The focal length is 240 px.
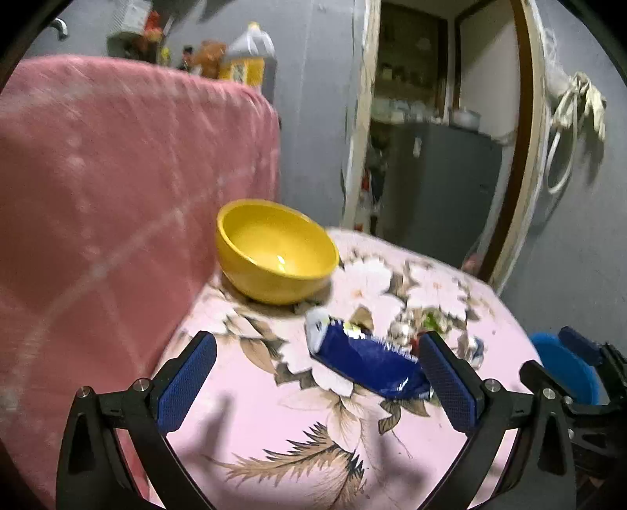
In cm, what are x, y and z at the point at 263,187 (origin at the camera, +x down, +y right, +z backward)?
(-15.0, -10.0, -44.7)

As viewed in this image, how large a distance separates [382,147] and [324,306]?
1.485 m

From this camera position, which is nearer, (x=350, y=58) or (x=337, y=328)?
(x=337, y=328)

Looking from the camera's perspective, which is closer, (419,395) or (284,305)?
(419,395)

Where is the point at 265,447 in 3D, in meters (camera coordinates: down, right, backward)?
(0.123, -0.033, -0.124)

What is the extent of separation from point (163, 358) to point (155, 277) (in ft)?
0.237

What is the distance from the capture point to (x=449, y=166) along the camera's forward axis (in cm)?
94.1

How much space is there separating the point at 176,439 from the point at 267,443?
0.215 ft

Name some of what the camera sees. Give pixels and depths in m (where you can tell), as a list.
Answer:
- blue snack wrapper (364,360): 0.187 m
- pink towel (117,165)
- yellow bowl (276,251): 0.316 m
- pink flowered cloth (274,423): 0.142 m

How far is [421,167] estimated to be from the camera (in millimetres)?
966

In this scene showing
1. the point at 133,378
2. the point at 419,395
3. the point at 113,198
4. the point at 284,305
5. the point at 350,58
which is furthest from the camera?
the point at 350,58

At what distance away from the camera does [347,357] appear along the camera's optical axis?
19.2cm

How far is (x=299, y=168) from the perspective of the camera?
65.2cm

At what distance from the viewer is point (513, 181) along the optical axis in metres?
0.697

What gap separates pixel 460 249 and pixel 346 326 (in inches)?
48.44

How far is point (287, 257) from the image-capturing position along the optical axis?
0.318 metres

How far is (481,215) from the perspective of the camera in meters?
1.050

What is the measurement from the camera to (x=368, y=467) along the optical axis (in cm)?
12.0
